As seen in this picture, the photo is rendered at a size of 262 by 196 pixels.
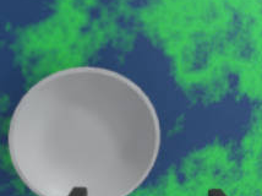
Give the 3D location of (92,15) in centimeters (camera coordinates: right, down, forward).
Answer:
(-2.6, -5.6, 16.0)

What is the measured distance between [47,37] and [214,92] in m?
0.137

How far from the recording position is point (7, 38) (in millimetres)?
149

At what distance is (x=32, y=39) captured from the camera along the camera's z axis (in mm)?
154

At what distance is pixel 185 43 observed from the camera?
0.181 metres

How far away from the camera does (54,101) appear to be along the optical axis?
16.1 cm

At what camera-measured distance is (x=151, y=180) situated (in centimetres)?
20.2

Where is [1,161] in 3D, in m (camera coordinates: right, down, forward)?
(-0.099, 0.045, 0.166)

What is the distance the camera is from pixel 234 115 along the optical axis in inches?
8.19

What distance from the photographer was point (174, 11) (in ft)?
0.567

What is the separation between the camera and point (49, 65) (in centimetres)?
16.1

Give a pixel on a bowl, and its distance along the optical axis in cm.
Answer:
[83,136], 17.4 cm
